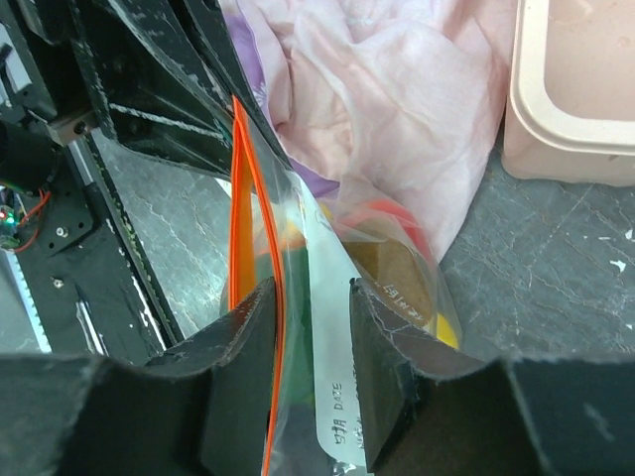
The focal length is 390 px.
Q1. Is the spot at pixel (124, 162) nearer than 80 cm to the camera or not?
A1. yes

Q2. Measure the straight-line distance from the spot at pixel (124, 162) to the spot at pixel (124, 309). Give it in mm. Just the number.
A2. 154

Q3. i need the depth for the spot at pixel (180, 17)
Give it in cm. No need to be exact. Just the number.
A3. 14

